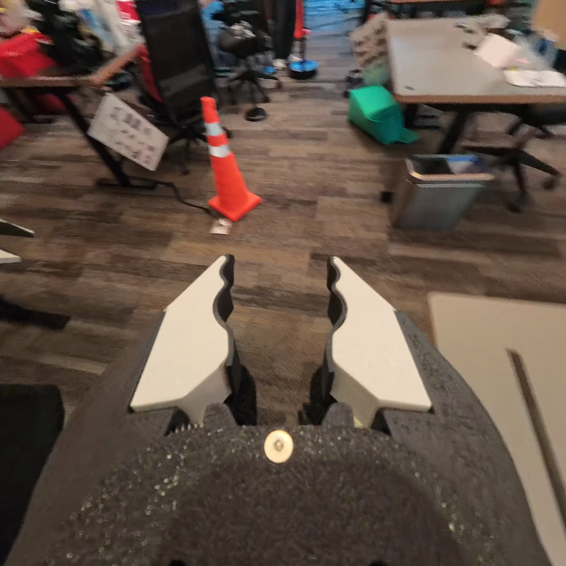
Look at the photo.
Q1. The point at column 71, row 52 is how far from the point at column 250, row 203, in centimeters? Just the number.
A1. 128.0

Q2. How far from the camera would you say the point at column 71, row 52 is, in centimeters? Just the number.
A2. 136.0

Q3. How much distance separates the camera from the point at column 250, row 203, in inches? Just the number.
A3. 70.7

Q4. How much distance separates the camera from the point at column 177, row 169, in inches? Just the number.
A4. 85.3

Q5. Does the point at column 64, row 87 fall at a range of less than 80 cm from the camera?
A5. no

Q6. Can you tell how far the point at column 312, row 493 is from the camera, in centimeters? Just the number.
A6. 4.3

